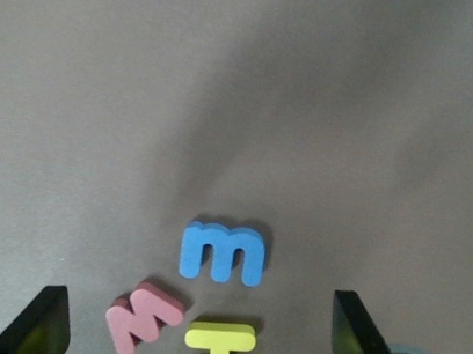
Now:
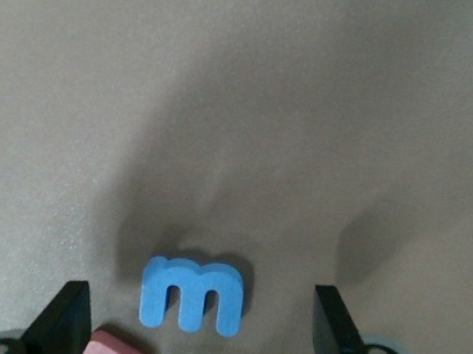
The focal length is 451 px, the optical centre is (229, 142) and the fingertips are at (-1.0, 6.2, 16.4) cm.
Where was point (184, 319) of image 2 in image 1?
[216, 272]
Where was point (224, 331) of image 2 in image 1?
[248, 283]
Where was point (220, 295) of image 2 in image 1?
[245, 253]
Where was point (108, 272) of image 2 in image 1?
[151, 234]
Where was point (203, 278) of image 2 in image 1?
[232, 238]
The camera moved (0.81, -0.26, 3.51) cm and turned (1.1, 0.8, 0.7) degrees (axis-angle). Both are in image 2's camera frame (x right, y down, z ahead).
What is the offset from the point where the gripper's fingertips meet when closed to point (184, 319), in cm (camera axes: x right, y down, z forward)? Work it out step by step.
In image 1: (216, 272)
Lens distortion: small
With the camera's turn undone = (216, 272) rotated by (-1.1, -0.8, -0.7) degrees = (211, 282)
Disparity in y = 282 - 319 = -37 px
Pixels from centre = 282 - 142 = 140 px
Depth = (focal length × move down - pixels from centre × move ahead) / disparity = (451 × (-0.26) - 140 × 3.51) / (-37) = (-117.26 - 491.4) / (-37) = -608.66 / (-37) = 16.5 cm
Right of the camera = (x - centre x) × depth / focal length = (184 - 229) × 16.5 / 451 = -1.6 cm
Down from the camera = (y - centre y) × depth / focal length = (319 - 142) × 16.5 / 451 = 6.5 cm
Offset = (right, down, depth) - fingertips = (-1.6, 6.5, 16.5) - (-1.0, 6.2, 16.4) = (-0.6, 0.3, 0.1) cm
Between the fingers? yes
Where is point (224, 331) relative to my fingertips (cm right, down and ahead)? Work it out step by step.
In image 1: (248, 283)
Lens distortion: small
With the camera's turn undone = (248, 283) rotated by (-1.1, -0.8, -0.7) degrees = (244, 292)
Disparity in y = 292 - 331 = -39 px
Pixels from centre = 292 - 142 = 150 px
Depth = (focal length × move down - pixels from centre × move ahead) / disparity = (451 × (-0.26) - 150 × 3.51) / (-39) = (-117.26 - 526.5) / (-39) = -643.76 / (-39) = 16.5 cm
Right of the camera = (x - centre x) × depth / focal length = (224 - 229) × 16.5 / 451 = -0.2 cm
Down from the camera = (y - centre y) × depth / focal length = (331 - 142) × 16.5 / 451 = 6.9 cm
Offset = (right, down, depth) - fingertips = (-0.2, 6.9, 16.5) - (-1.0, 6.2, 16.4) = (0.8, 0.7, 0.1) cm
Between the fingers? yes
